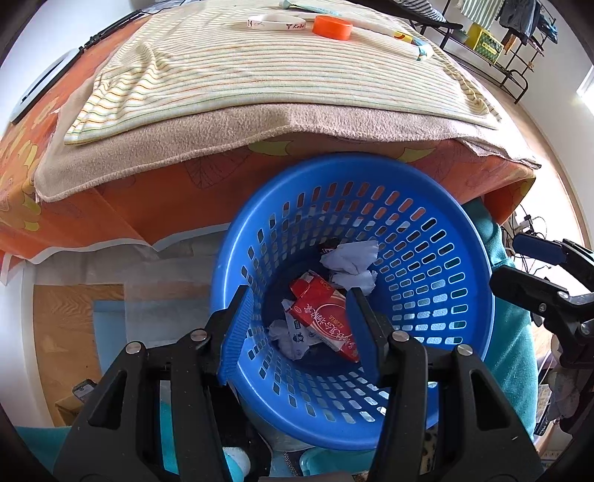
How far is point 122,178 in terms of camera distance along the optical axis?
0.139 metres

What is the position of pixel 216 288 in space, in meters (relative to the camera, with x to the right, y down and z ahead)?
(-0.052, 0.035, 0.138)

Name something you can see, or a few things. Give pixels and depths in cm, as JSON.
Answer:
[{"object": "blue basket", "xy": [438, 260], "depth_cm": 23.1}, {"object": "red carton", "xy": [327, 319], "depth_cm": 31.6}, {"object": "small printed wrapper", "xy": [297, 337], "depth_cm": 32.4}, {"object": "orange cloth", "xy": [123, 200], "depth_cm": 16.3}]

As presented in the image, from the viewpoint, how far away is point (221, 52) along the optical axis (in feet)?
0.505

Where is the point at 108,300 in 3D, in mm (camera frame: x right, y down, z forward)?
(-392, 137, 337)

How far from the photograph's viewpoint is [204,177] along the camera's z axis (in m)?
0.172

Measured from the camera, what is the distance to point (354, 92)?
147 millimetres

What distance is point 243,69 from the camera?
0.470ft

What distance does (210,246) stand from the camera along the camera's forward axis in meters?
0.399

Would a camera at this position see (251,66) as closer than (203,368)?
No

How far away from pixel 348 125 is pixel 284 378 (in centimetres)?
23.3

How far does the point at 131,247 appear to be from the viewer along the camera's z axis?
1.209 feet

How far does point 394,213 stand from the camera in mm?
251

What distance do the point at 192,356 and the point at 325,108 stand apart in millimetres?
154

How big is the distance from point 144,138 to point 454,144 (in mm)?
250

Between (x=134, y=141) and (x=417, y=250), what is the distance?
0.309 meters

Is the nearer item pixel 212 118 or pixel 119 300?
pixel 212 118

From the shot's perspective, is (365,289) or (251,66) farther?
(365,289)
